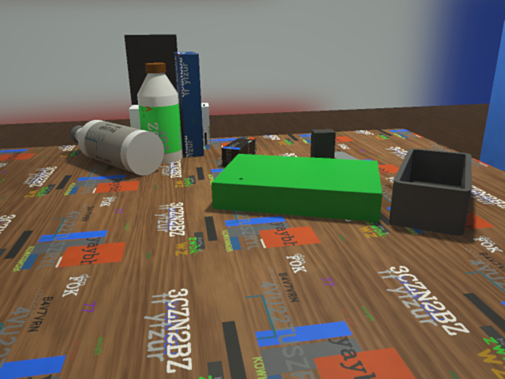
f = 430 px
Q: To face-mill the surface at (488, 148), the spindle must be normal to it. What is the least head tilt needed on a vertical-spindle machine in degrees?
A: 90°
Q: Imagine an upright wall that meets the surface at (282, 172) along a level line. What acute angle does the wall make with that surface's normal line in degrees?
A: 0°
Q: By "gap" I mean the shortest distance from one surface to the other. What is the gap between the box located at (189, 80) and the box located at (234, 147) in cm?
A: 5.2 cm
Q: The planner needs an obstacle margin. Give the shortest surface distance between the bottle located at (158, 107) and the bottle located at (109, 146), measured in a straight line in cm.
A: 0.6 cm
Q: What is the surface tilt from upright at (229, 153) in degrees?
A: 0°
